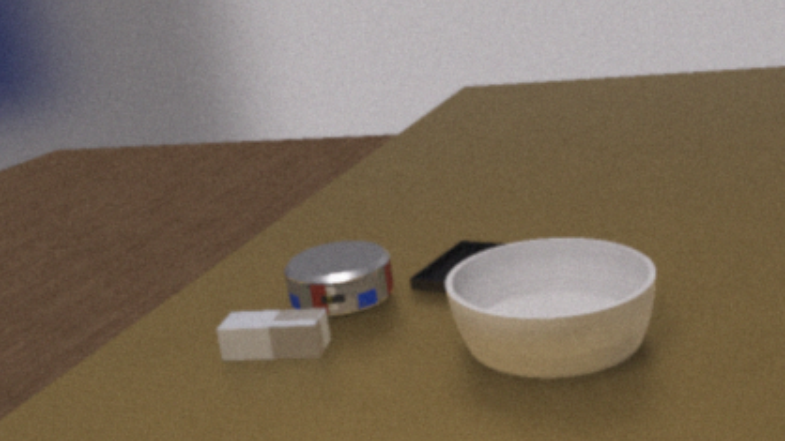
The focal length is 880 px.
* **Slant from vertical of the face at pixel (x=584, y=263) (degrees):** 11
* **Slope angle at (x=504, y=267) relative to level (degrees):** 80
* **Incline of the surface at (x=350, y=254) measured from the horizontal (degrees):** 0
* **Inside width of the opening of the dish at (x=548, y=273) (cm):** 13.1
